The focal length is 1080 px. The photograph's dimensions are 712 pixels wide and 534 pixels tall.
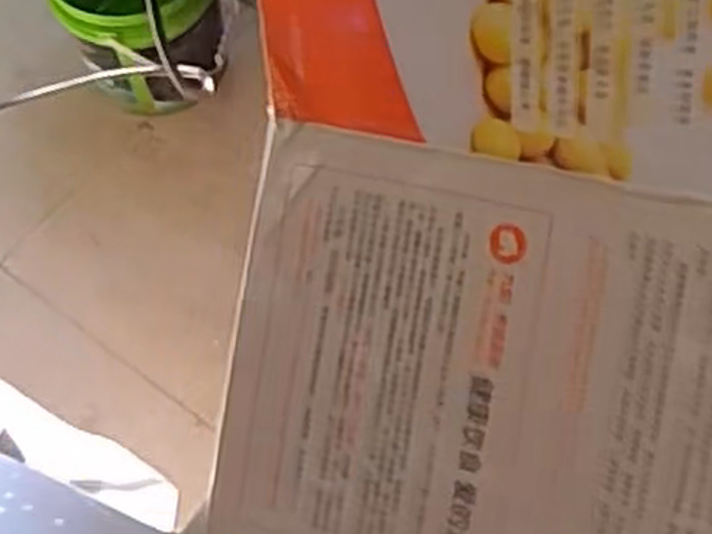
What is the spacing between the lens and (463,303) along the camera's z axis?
49.9 cm

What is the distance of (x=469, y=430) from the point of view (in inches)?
19.81

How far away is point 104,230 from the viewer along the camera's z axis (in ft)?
5.241

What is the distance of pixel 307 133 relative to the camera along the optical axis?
52.1 centimetres

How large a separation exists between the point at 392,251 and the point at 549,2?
0.143m

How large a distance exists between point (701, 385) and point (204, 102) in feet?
4.340

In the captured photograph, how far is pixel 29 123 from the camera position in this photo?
5.390 feet

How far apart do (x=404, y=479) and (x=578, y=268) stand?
0.134 m

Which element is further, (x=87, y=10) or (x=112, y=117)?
(x=112, y=117)

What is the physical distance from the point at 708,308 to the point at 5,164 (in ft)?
4.510

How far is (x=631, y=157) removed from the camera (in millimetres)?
446

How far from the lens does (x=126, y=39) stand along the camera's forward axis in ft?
4.975

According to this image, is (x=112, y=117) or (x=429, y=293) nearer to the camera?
(x=429, y=293)

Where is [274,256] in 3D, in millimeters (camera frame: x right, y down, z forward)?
(-41, -6, 540)

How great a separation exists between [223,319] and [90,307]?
0.188m

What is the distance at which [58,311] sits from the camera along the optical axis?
153.8 centimetres

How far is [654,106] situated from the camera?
1.410 ft

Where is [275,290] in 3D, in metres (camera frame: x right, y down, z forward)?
(-0.040, 0.011, 0.543)

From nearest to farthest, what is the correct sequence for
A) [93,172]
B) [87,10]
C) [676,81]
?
[676,81], [87,10], [93,172]

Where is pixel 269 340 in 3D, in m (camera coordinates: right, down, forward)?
(-0.043, 0.037, 0.549)

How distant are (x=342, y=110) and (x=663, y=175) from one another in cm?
16.4

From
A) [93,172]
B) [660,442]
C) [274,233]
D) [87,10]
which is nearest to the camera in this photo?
[660,442]
